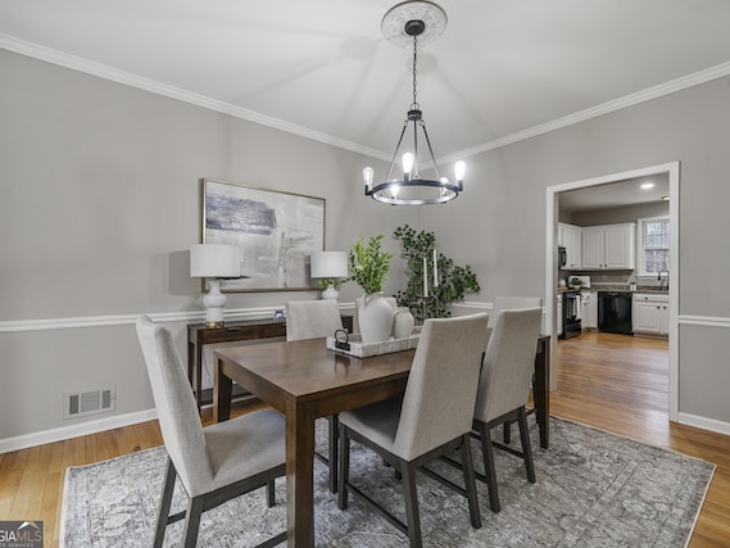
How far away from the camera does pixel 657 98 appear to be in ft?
9.63

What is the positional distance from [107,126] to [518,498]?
143 inches

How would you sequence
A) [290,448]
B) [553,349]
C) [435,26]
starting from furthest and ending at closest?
[553,349], [435,26], [290,448]

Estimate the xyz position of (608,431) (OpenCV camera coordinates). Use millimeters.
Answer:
(1798, 1162, 2681)

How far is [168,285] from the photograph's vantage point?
9.98 ft

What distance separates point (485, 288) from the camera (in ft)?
13.7

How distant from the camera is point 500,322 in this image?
1.81 meters

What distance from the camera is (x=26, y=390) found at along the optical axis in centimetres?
250

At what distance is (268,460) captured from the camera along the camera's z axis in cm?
138

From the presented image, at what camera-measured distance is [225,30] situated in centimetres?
230

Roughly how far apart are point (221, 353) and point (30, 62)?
8.00 feet

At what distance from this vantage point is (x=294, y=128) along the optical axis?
3716 millimetres

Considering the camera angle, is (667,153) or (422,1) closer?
(422,1)

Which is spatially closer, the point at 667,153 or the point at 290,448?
the point at 290,448

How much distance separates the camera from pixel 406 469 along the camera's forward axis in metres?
1.47

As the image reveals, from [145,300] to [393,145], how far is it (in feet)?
9.71

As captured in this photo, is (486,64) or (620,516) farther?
(486,64)

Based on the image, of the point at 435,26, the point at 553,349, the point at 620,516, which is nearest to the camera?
the point at 620,516

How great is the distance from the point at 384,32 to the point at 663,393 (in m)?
4.02

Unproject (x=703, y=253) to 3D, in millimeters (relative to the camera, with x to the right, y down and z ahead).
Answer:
(2552, -155, 2726)

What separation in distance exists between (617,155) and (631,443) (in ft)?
7.61

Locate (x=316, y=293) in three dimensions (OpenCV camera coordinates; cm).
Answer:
(-51, 20, 393)

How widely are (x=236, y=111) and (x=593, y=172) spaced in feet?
10.8
